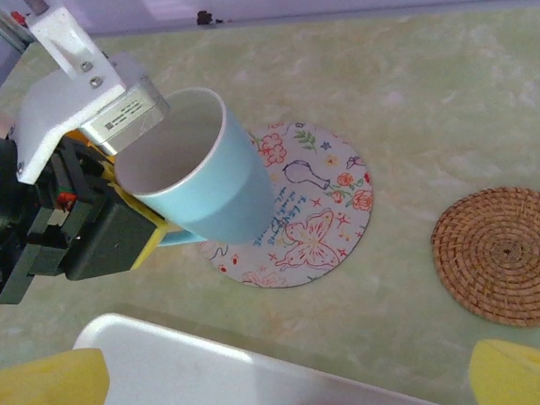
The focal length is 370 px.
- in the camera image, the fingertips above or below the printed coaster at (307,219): Below
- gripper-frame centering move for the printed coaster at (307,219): 22 millimeters to the right / 68 millimeters down
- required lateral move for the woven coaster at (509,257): Right
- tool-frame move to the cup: 45 millimeters to the left / 9 millimeters up / 131 millimeters forward
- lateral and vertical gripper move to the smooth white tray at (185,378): 81 millimeters to the left / 177 millimeters down
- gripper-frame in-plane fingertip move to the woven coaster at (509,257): 166 millimeters to the right / 65 millimeters down
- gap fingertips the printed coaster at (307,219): 243 millimeters
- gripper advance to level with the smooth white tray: 151 millimeters
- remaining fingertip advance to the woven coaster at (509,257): 161 millimeters
